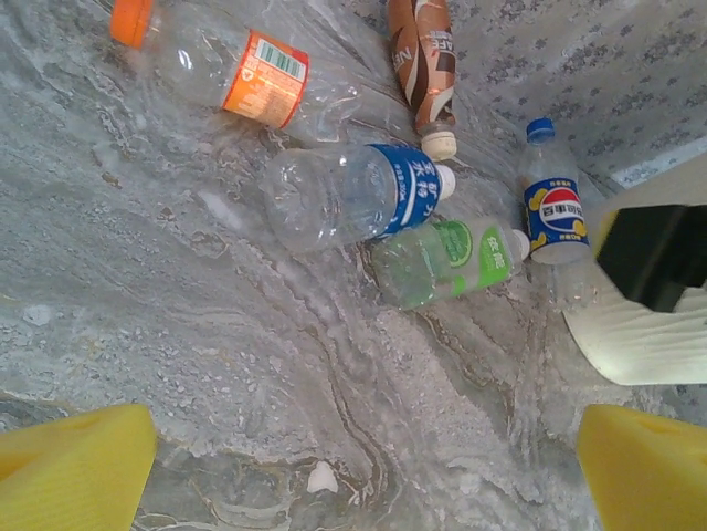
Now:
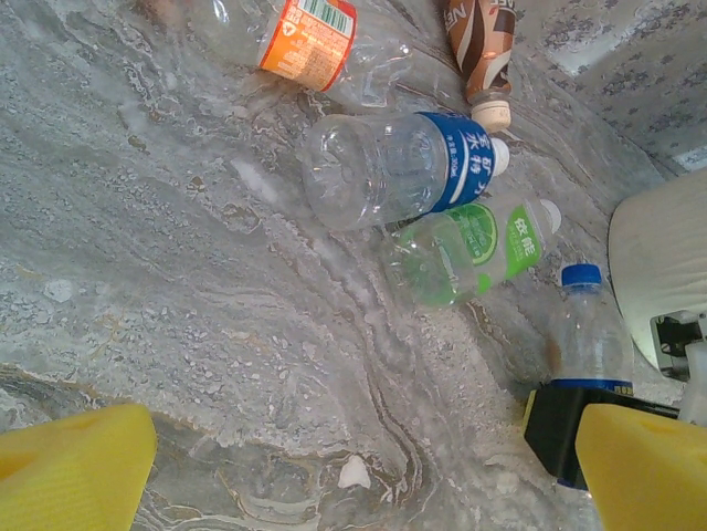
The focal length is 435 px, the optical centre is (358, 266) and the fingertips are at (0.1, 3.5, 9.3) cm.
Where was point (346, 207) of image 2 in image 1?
[306, 231]
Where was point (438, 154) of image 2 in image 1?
[387, 181]
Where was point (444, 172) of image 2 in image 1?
[394, 196]
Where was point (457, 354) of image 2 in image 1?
[417, 364]
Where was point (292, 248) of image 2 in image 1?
[257, 270]
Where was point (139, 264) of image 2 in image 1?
[114, 289]
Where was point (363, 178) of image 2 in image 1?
[320, 205]
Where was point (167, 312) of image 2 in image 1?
[140, 332]
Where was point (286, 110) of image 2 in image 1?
[248, 145]
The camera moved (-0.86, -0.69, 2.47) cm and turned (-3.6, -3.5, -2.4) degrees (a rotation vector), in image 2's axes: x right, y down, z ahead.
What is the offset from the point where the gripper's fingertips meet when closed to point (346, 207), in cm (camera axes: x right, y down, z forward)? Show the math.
In image 1: (306, 231)
Lens distortion: small, but the parallax is too slight for a reliable depth
Depth: about 23.9 cm
Right of the camera = (x - centre x) * depth / focal length = (346 - 358) * 23.9 / 435 = -0.7 cm
Down from the camera = (y - centre y) * depth / focal length = (207 - 266) * 23.9 / 435 = -3.2 cm
Offset = (right, down, depth) - fingertips = (-0.7, -3.2, 23.9) - (0.1, 3.5, 9.3) = (-0.8, -6.7, 14.6) cm
Between the fingers? no
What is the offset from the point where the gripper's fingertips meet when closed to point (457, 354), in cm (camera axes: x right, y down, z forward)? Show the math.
In image 1: (417, 364)
Lens distortion: small, but the parallax is too slight for a reliable depth
Depth: about 31.4 cm
Right of the camera = (x - centre x) * depth / focal length = (457 - 358) * 31.4 / 435 = 7.1 cm
Down from the camera = (y - centre y) * depth / focal length = (354 - 266) * 31.4 / 435 = 6.4 cm
Offset = (right, down, depth) - fingertips = (7.1, 6.4, 31.4) - (0.1, 3.5, 9.3) = (7.0, 2.9, 22.1) cm
Between the fingers? no
